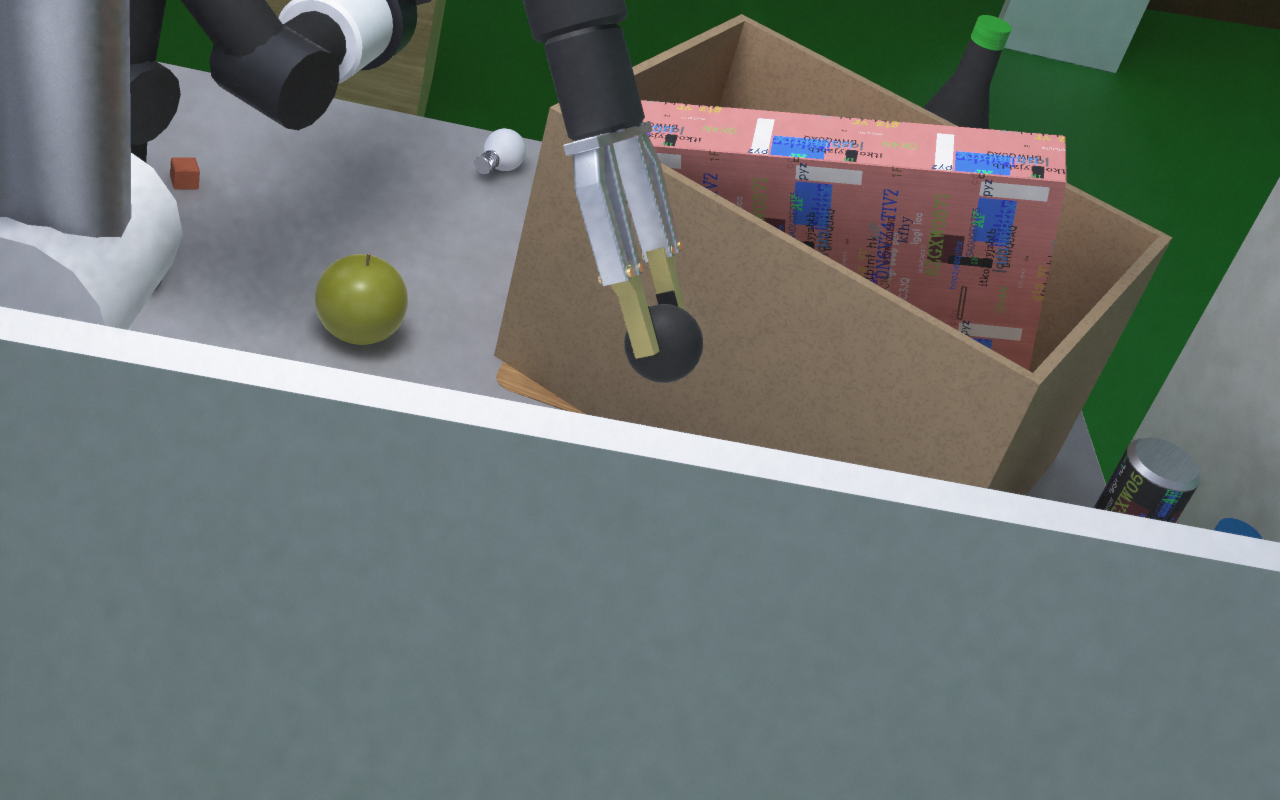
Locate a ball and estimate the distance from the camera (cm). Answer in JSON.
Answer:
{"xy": [672, 344], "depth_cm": 85.3}

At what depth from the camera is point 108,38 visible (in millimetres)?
793

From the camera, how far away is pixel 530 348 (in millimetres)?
1212

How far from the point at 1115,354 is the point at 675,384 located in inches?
72.87

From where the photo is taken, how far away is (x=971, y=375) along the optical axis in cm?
100.5

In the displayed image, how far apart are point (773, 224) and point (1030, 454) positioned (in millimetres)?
244

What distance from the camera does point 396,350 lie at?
121.6 cm

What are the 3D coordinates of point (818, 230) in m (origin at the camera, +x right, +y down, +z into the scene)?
(0.123, -0.117, 1.107)

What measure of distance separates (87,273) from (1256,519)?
106.8cm

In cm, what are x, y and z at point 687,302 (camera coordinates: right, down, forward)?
(3.3, -6.7, 110.8)

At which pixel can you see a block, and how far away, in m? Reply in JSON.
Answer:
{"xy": [184, 173], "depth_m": 1.300}

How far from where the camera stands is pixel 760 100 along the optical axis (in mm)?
1305

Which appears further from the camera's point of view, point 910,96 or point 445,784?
point 910,96

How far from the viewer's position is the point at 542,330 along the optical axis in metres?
1.197

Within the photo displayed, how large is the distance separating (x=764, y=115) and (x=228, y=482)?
0.548 meters

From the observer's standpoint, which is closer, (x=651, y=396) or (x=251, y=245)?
(x=651, y=396)

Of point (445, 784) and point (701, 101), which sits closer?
point (445, 784)

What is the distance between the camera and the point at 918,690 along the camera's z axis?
76.5 cm

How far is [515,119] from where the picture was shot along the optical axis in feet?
9.681
